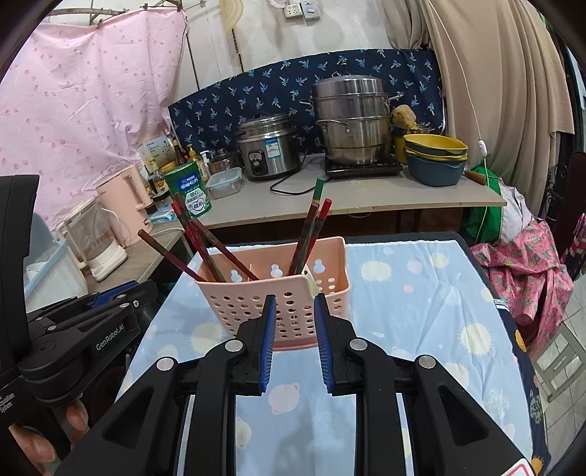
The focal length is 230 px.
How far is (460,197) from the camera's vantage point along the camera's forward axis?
551 millimetres

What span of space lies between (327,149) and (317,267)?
0.613 m

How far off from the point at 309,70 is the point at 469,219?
95.0 cm

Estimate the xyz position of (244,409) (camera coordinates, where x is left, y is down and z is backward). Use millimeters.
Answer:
(67, 220, -243)

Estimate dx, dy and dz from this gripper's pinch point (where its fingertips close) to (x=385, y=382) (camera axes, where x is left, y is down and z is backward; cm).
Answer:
(-2.7, 0.6, 7.2)

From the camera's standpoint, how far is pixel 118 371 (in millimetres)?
479

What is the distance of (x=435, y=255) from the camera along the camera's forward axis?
0.419 meters

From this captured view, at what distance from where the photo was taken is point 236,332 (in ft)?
1.005

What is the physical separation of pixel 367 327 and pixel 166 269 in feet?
2.333

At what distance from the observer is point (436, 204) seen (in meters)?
0.551

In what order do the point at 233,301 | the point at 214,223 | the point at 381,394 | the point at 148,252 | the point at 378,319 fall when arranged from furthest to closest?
1. the point at 214,223
2. the point at 148,252
3. the point at 378,319
4. the point at 233,301
5. the point at 381,394

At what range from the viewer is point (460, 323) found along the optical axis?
0.278m

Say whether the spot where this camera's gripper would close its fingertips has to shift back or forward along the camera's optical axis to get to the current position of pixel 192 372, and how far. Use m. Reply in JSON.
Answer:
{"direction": "back", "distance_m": 0.061}

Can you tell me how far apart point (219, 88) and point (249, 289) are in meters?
1.128

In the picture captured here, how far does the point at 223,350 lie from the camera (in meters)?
0.073

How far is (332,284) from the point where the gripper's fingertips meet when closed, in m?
0.209

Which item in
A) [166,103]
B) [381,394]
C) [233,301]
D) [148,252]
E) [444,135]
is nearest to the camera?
[381,394]

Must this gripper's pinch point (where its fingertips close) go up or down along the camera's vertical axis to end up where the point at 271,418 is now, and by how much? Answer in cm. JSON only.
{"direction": "down", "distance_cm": 18.5}

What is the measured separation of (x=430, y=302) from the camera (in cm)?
33.0

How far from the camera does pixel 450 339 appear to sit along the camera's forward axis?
26.3 centimetres

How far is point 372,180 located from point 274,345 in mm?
643

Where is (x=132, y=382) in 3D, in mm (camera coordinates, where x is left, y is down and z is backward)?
(291, 245, -273)

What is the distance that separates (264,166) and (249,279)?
25.88 inches

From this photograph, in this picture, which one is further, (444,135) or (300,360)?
(444,135)

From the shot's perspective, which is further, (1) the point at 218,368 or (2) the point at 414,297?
(2) the point at 414,297

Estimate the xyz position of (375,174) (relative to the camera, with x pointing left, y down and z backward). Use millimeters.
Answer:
(-288, -254, -747)
